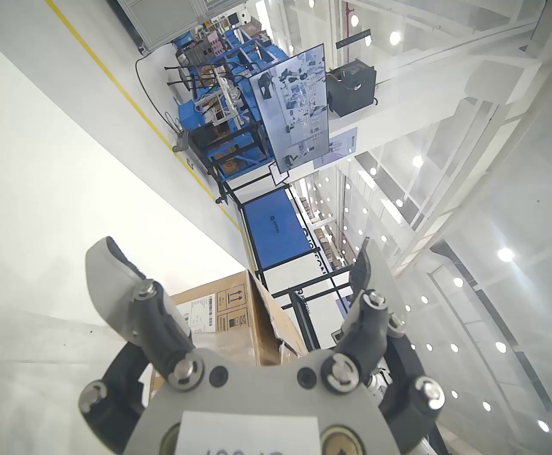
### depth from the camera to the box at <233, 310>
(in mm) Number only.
296

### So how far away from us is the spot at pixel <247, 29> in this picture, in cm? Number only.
443.2

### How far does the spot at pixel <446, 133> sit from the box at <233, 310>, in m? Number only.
5.139

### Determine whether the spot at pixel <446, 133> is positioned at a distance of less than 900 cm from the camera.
yep

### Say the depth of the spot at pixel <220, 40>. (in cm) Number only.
408.2

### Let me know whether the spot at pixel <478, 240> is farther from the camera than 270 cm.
yep

